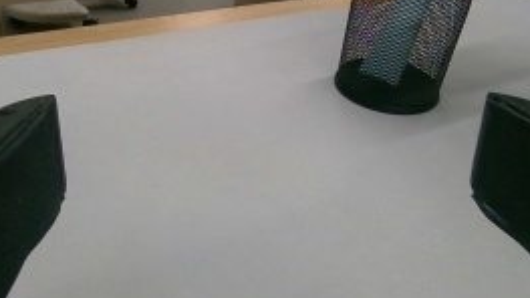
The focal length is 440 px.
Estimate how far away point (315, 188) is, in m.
0.254
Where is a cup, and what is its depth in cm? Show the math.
Location: (400, 45)
Edges: (347, 27), (454, 45)
Span in the image = √((454 - 347)² + (45 - 27)²) = 109 px
True span ≈ 7.6 cm
Depth = focal length · true span / span in the image = 440 · 7.6 / 109 = 30.7 cm
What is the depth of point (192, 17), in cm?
54.1
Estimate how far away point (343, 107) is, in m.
0.333
